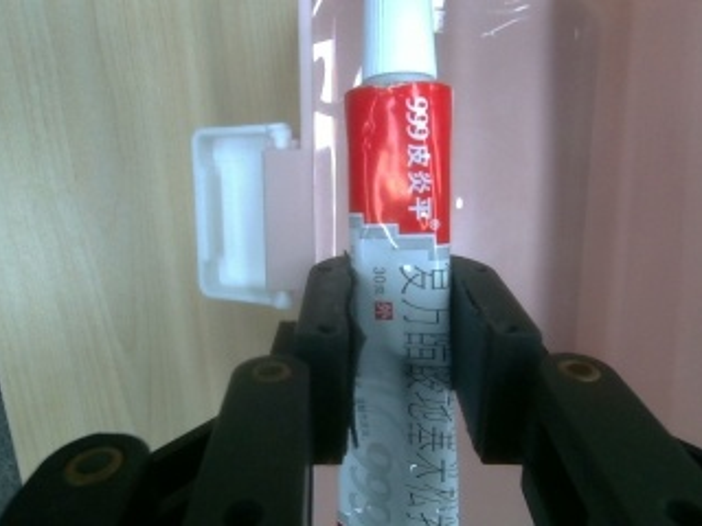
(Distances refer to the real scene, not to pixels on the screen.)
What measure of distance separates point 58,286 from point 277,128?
18.1 centimetres

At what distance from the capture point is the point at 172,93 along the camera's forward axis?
0.719ft

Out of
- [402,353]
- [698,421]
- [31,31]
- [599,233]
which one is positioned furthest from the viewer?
[599,233]

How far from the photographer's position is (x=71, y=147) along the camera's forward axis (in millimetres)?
219

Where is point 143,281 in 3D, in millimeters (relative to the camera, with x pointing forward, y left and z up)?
(235, 102, -9)

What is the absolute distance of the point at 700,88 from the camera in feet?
0.58

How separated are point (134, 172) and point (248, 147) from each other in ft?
0.42

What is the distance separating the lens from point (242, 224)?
0.13 m

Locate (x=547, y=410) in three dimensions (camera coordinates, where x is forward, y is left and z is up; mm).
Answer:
(61, -25, -19)

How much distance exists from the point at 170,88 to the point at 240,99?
32 millimetres

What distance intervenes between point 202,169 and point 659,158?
185 mm

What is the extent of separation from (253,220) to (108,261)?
0.14m

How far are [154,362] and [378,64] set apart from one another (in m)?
0.21

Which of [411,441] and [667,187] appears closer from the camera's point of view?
[411,441]

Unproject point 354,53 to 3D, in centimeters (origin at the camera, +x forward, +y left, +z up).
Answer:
(22.5, -0.2, 9.9)

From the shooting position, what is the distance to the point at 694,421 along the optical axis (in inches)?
7.31

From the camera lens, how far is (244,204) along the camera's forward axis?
0.13 m

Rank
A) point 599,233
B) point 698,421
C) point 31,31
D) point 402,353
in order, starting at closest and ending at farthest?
point 402,353
point 698,421
point 31,31
point 599,233

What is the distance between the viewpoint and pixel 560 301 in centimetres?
26.1

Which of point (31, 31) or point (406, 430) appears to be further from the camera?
point (31, 31)

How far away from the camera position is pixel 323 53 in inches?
8.79

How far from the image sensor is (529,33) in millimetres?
233

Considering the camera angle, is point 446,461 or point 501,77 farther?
point 501,77
